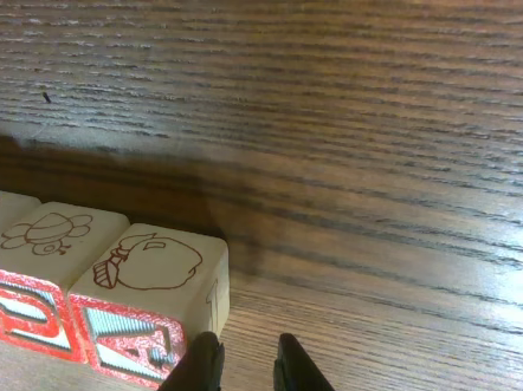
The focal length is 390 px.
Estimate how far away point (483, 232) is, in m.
0.085
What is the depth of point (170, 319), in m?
0.084
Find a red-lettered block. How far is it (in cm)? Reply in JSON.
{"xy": [24, 269], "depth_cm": 9.3}
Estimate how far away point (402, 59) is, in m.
0.073
